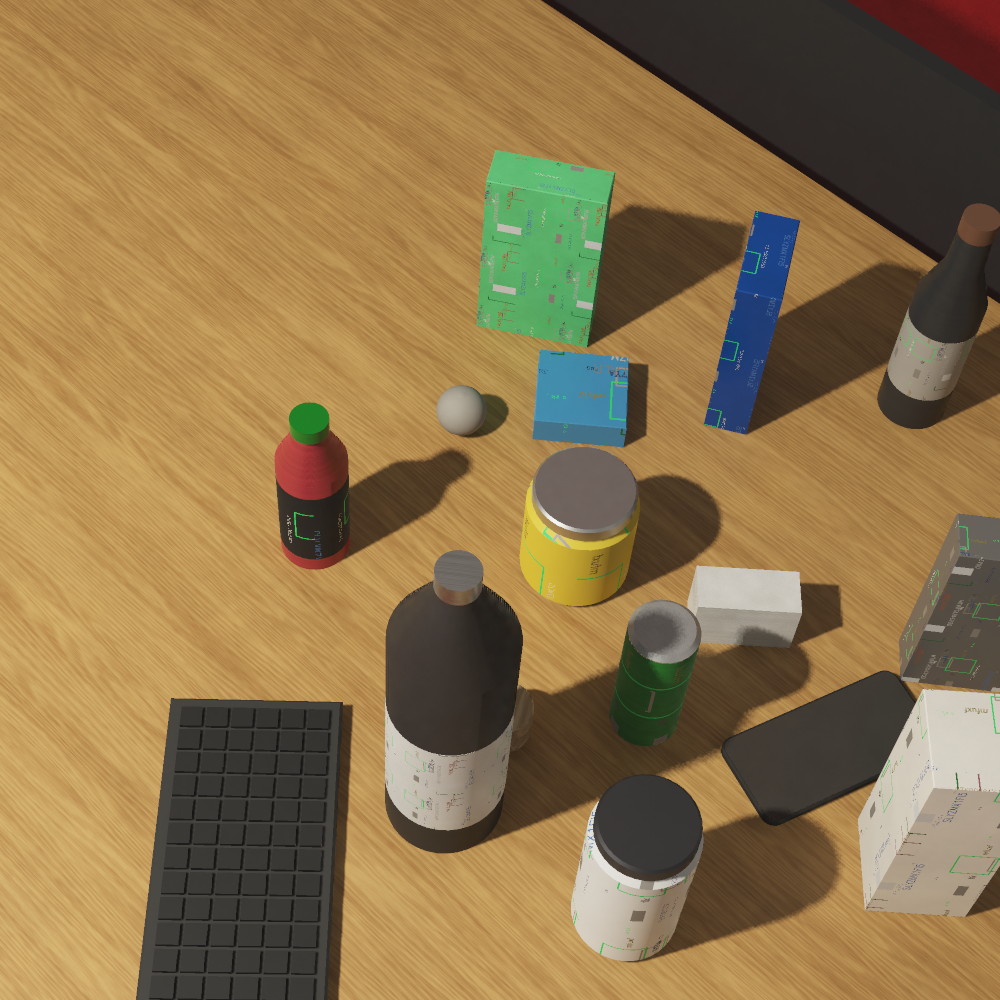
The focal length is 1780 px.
Now determine: the block at (746, 605) or the box at (935, 809), which is farther from the camera? the block
Which one is closer to the lens, the surface at (720, 775) or the surface at (852, 382), in this image? the surface at (720, 775)
What is the Euclidean distance between the can at (654, 672) and the box at (935, 809)? A rough figure will do. Spell it out. twenty-two centimetres
What distance separates the surface at (940, 895) from the camera? A rough figure will do. Spell it out. one hundred twenty-seven centimetres
distance from camera to the can at (654, 672)? A rough figure will do. Spell it out. one hundred twenty-seven centimetres
